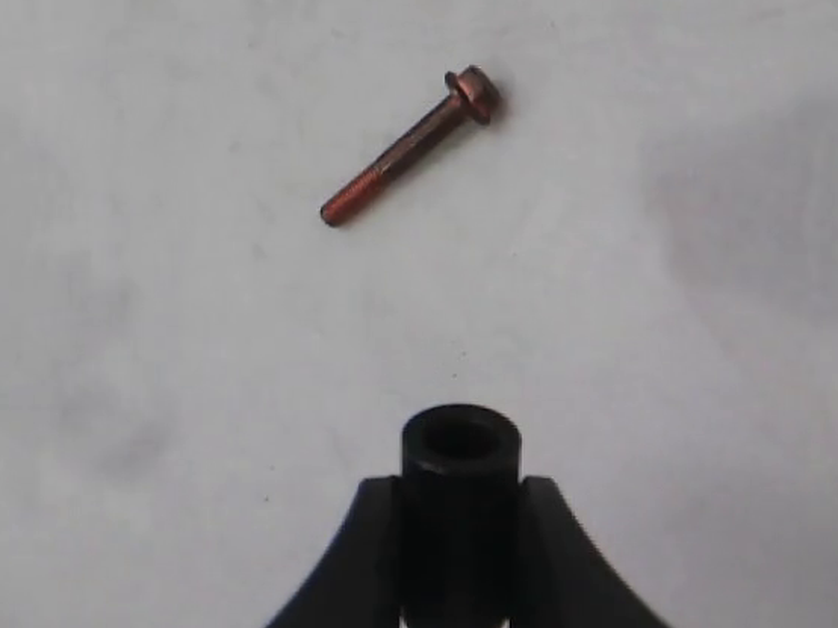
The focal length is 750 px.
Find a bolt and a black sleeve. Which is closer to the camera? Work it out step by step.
Bolt: at (410, 146), depth ≈ 22.7 cm
Black sleeve: at (457, 550), depth ≈ 10.4 cm
Comparison: 10.4 < 22.7
Closer to the camera: black sleeve
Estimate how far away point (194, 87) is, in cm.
25.9
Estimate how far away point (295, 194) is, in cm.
25.2
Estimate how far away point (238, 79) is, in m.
0.253
